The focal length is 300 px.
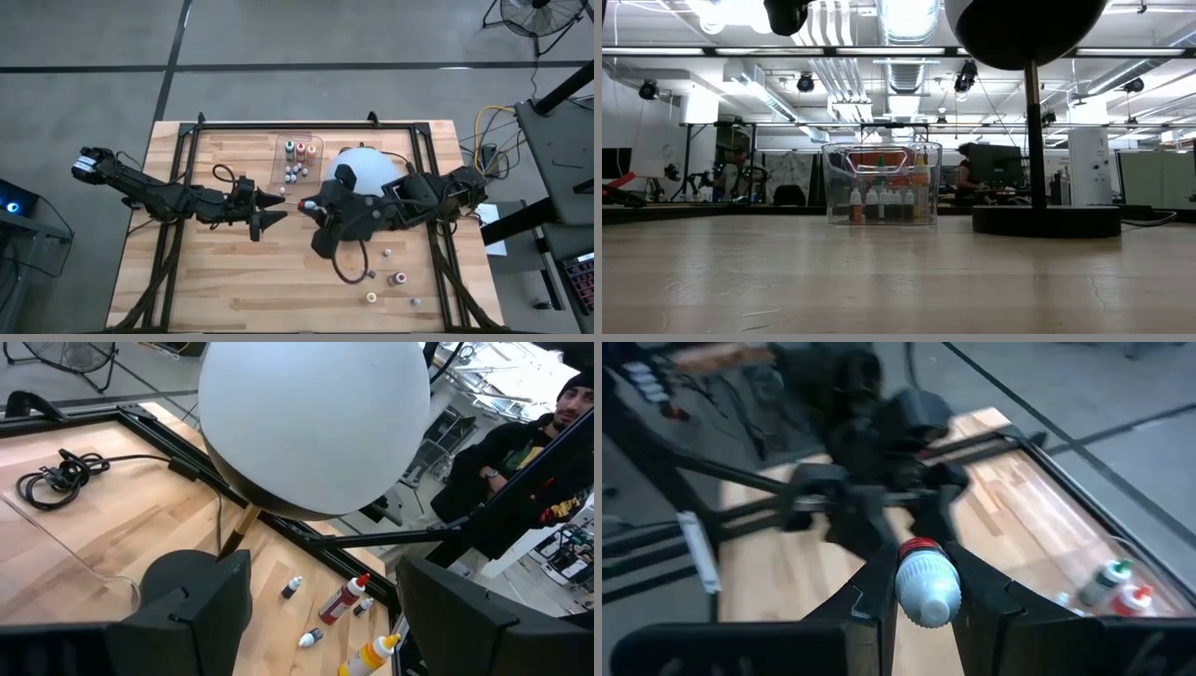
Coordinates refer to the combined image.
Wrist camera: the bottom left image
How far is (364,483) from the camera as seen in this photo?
254 millimetres

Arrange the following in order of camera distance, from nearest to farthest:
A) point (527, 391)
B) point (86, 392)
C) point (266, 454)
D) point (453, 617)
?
point (453, 617) → point (266, 454) → point (86, 392) → point (527, 391)

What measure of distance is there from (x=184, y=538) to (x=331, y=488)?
1.086ft

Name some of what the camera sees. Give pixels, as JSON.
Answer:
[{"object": "person", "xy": [524, 444]}, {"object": "coiled black cable", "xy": [57, 472]}]

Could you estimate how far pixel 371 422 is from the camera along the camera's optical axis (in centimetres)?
24.1

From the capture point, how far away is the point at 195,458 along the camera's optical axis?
66.6 centimetres

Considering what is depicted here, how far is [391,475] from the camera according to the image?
10.16 inches

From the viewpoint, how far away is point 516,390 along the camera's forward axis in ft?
11.662

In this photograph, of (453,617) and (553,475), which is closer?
(453,617)

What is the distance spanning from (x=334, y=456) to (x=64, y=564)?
0.345 metres

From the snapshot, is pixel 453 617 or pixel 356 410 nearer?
pixel 453 617

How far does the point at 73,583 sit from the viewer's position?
34.4cm

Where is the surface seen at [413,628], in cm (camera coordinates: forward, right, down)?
(9.3, 3.6, 3.6)

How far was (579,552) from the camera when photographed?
395.9cm

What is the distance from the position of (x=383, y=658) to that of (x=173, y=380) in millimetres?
3423

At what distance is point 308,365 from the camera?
0.227 metres

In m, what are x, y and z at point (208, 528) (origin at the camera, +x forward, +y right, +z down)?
(0.545, -0.165, 0.029)

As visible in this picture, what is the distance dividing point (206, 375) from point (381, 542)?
485 mm
